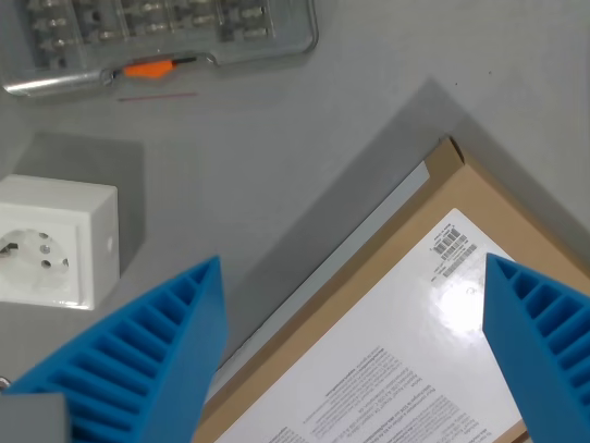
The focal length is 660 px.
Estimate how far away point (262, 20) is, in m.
0.34
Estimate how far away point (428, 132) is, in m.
0.39
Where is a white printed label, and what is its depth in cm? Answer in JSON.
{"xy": [397, 397], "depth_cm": 39.3}
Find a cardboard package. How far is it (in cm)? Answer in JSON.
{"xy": [458, 187], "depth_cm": 33.9}
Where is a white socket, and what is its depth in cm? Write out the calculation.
Location: (59, 225)
Edges: (59, 181), (59, 306)
Apparent size = 306 - 181 = 125 px
True size ≈ 7.4 cm
Distance from the camera = focal length · true size / apparent size = 660 · 7.4 / 125 = 39.1 cm
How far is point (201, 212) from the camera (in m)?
0.41
